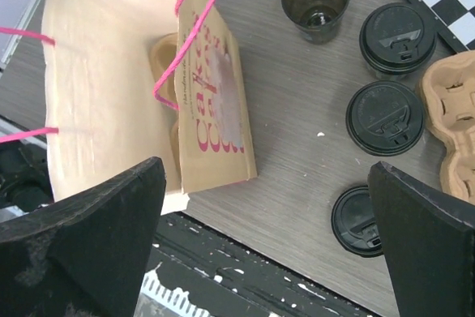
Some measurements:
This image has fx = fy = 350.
check: width of the black coffee cup at x=397, y=40 < 4 cm? -> No
Give me the range from the camera to the black coffee cup at x=397, y=40. (in cm) -> 41.6
